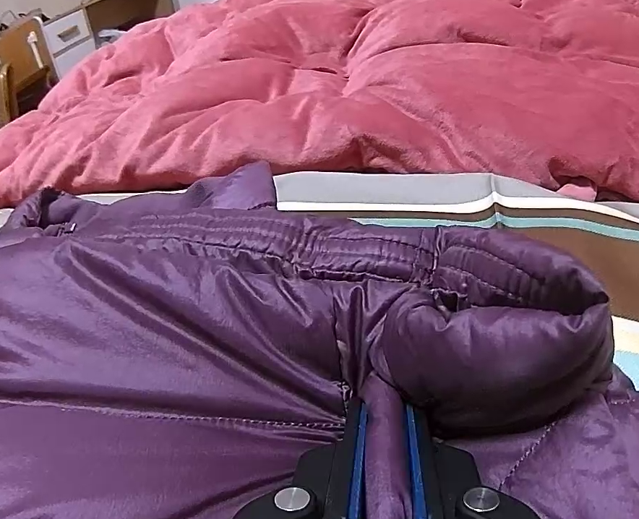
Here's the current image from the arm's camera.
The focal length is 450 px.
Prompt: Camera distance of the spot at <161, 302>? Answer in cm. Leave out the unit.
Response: 14.2

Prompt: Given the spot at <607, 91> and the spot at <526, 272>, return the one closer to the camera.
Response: spot at <526, 272>

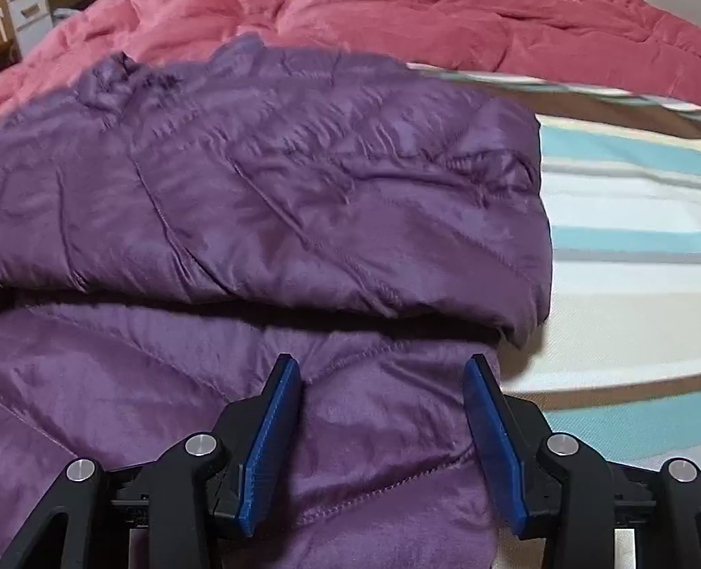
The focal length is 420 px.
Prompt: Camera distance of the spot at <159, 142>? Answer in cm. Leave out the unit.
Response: 22.0

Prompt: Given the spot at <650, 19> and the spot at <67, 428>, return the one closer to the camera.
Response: spot at <67, 428>

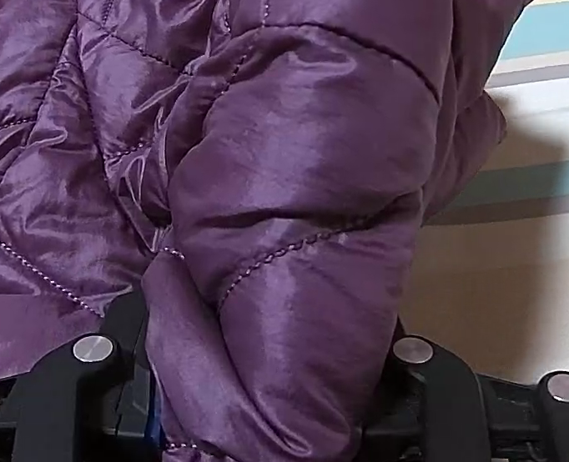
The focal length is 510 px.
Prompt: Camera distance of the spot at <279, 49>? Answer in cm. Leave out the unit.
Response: 8.0

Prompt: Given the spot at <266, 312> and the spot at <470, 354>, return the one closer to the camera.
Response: spot at <266, 312>

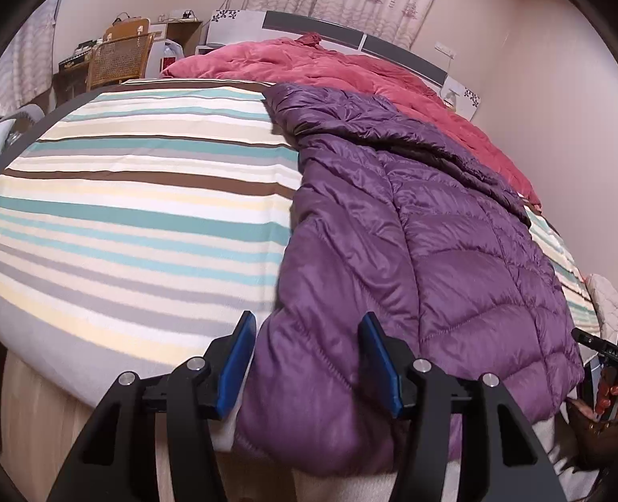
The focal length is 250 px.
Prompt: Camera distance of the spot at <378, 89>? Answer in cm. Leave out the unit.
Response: 76.5

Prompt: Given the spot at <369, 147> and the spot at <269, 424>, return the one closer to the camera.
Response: spot at <269, 424>

